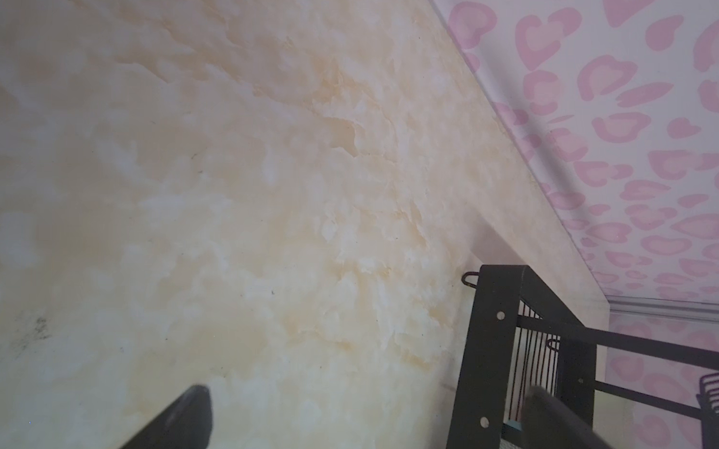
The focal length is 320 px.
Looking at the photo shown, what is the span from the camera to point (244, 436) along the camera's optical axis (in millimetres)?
218

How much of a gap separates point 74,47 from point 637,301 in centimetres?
108.4

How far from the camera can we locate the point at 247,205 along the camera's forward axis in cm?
22.8

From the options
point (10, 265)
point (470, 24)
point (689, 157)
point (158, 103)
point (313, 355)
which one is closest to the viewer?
point (10, 265)

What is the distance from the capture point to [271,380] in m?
0.23

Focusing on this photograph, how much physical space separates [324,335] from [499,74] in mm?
423

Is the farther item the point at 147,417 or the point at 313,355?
the point at 313,355

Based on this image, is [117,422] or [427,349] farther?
[427,349]

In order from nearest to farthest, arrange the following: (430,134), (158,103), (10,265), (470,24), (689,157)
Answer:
(10,265) → (158,103) → (430,134) → (470,24) → (689,157)

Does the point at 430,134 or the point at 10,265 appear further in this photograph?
the point at 430,134

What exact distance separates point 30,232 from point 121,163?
50 millimetres

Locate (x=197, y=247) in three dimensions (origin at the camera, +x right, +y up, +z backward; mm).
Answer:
(-102, -14, -205)

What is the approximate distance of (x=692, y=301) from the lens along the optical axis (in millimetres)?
723

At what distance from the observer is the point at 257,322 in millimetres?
227

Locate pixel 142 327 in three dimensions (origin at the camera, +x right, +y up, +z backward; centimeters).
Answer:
(-12.3, -5.4, -18.5)

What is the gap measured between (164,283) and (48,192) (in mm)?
69

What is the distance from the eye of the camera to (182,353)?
19.7 cm

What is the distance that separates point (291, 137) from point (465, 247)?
255 millimetres

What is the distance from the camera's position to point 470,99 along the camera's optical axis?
0.43 m

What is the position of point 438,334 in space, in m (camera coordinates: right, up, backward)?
(0.087, -0.114, -0.357)

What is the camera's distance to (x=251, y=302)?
0.741 ft

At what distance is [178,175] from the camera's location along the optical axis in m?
0.20

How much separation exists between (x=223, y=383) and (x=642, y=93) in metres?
0.56
